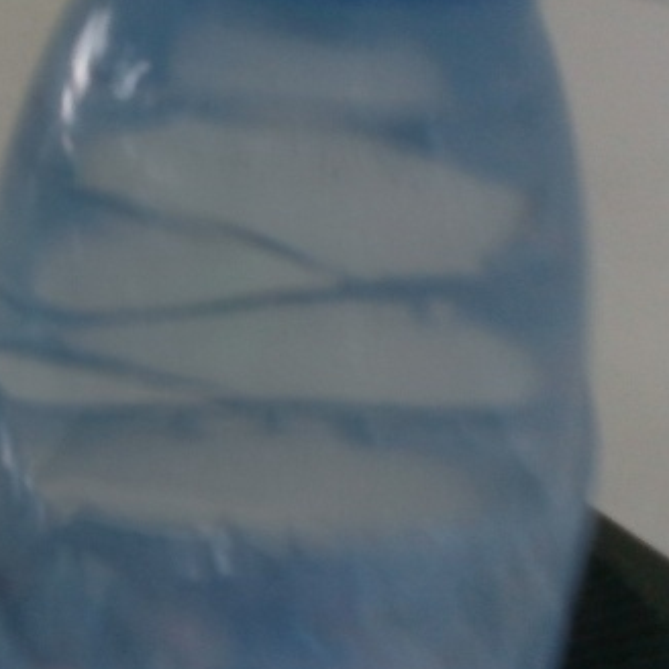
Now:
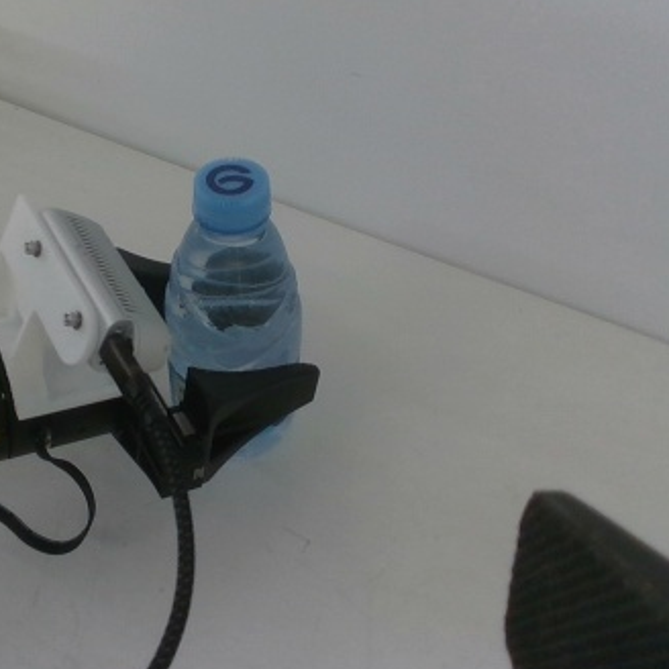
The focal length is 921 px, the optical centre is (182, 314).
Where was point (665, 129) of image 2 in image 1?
out of view
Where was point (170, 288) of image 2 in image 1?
moved
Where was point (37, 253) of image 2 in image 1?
moved
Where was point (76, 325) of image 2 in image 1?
moved
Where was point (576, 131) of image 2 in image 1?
out of view
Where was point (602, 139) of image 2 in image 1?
out of view
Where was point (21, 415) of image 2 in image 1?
moved
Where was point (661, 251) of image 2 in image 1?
out of view
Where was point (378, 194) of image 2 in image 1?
out of view
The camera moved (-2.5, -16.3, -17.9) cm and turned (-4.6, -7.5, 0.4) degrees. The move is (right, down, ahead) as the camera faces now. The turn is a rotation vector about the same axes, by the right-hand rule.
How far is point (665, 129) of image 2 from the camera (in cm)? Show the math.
In image 1: out of view, so can't triangulate
Estimated depth ≈ 46.4 cm
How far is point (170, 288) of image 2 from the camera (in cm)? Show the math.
In image 1: it moved, so can't triangulate
Estimated depth ≈ 41.3 cm
